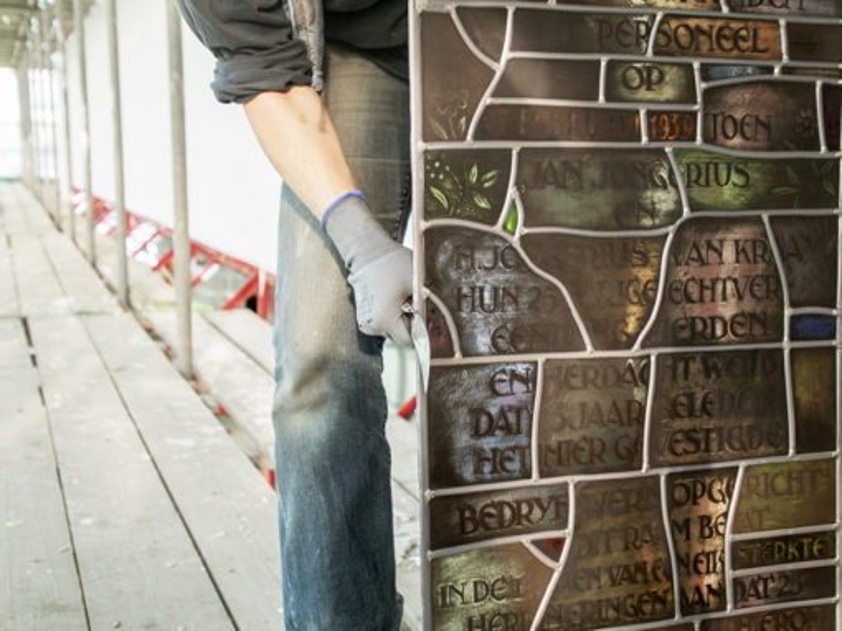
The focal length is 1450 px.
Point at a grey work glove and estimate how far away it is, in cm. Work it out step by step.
Pixel: (372, 270)
Edges: (345, 197), (402, 344)
Span in the image = √((402 - 345)² + (344 - 197)²) = 158 px
Physical span ≈ 20.0 cm
Distance from the camera = focal length × physical span / span in the image = 1450 × 20.0 / 158 = 183.5 cm
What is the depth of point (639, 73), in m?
1.838
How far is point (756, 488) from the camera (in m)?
1.919
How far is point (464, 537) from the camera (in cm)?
180.9
